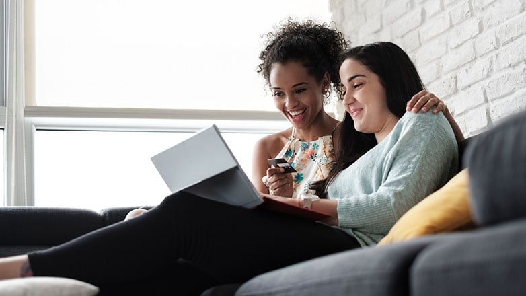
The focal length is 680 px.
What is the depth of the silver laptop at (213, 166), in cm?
172.7
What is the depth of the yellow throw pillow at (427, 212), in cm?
133.3
